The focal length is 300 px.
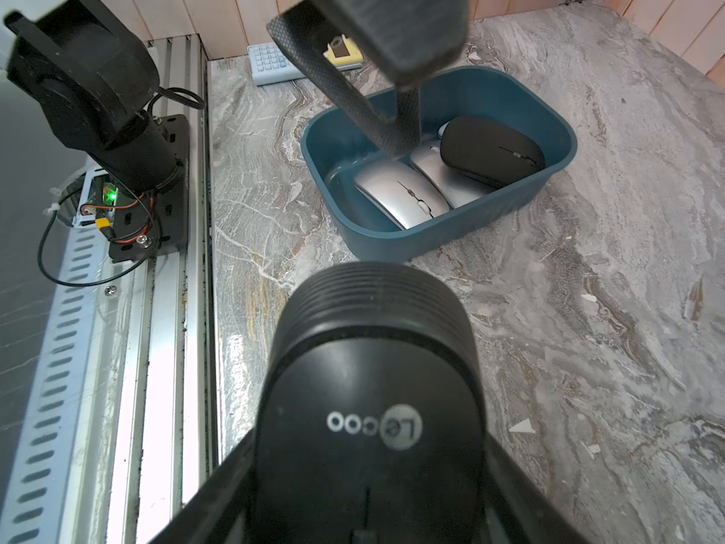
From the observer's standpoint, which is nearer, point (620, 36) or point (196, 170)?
point (196, 170)

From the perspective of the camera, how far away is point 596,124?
383mm

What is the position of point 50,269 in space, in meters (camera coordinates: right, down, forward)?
(-0.300, -0.002, 0.299)

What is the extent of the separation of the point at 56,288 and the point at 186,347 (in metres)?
0.142

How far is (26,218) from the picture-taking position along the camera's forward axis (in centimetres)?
32.7

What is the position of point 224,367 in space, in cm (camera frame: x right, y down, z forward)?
(-11.3, 7.3, 25.5)

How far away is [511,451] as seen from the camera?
21.9 centimetres

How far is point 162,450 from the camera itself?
22.9 cm

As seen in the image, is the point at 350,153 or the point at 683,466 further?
the point at 350,153

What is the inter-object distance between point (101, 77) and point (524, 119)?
38.7cm

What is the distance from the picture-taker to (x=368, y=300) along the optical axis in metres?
0.072

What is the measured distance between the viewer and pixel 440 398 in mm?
68

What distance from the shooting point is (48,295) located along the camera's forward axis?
0.936 ft

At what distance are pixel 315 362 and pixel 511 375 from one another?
0.227 metres

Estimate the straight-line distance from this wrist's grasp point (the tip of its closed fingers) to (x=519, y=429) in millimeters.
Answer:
183

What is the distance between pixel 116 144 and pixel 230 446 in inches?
10.33

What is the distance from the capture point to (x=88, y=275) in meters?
0.297

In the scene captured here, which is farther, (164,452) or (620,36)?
(620,36)

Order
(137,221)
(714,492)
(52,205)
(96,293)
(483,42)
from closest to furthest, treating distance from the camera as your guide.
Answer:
(714,492)
(96,293)
(137,221)
(52,205)
(483,42)

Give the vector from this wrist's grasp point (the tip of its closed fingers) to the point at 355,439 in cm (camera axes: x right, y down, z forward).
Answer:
(-0.4, -1.5, -2.8)

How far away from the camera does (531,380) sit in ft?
0.792

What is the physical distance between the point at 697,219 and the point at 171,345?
0.528 meters

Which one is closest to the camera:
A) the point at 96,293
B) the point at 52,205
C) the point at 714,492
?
the point at 714,492

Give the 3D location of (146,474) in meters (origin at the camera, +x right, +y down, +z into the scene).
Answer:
(-0.153, 0.135, 0.222)

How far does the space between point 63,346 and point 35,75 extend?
0.638 ft

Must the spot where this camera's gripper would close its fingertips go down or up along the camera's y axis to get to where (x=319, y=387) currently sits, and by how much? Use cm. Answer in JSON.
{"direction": "up", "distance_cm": 2.5}

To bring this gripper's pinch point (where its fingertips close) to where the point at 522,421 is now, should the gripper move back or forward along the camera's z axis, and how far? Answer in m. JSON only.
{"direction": "forward", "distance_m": 0.132}
